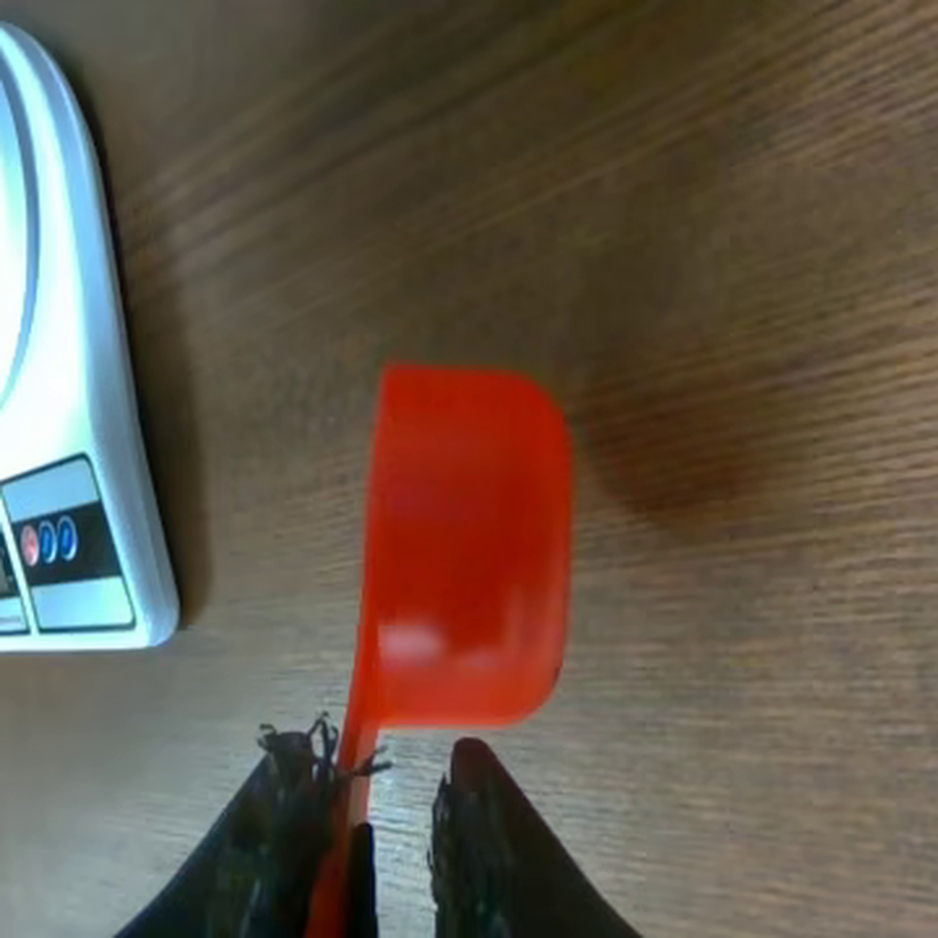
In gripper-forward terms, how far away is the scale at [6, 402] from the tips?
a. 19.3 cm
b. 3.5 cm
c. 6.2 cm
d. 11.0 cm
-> a. 19.3 cm
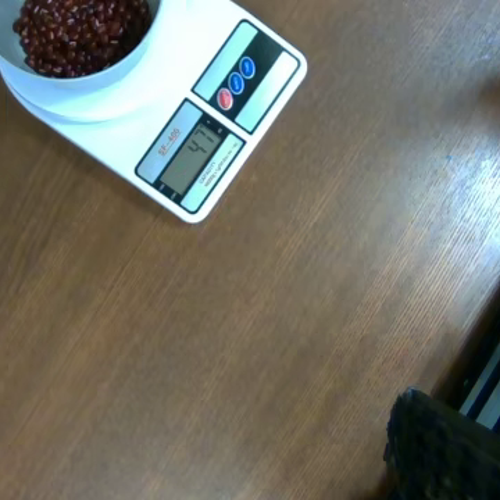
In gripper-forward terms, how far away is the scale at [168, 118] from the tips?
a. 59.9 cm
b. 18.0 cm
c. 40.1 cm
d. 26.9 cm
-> d. 26.9 cm
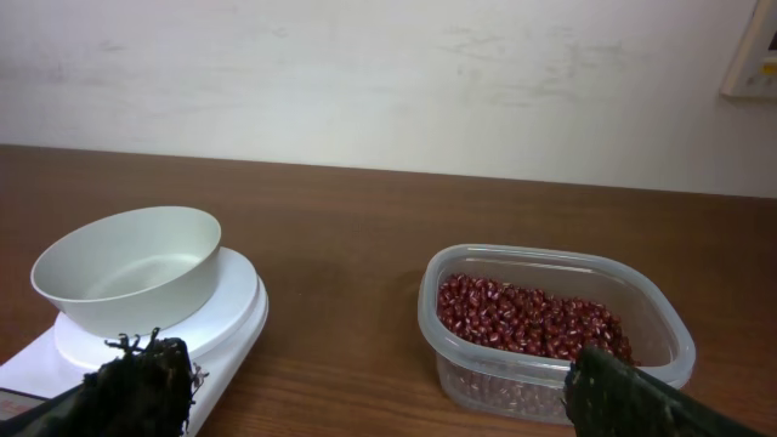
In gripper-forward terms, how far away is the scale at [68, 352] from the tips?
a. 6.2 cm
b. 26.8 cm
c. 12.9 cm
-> c. 12.9 cm
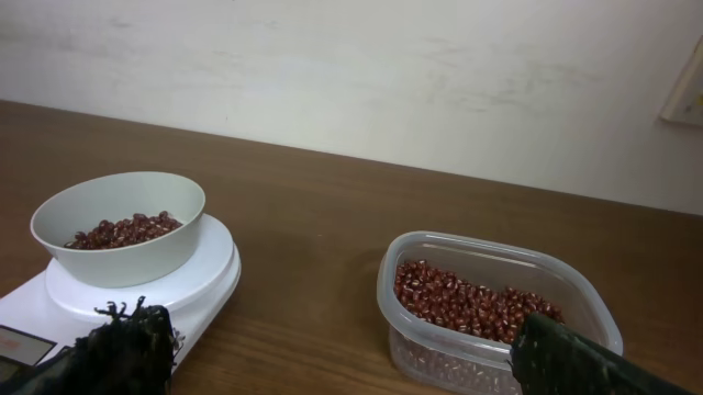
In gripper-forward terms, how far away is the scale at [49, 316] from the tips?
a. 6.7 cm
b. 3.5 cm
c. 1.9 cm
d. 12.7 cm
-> d. 12.7 cm
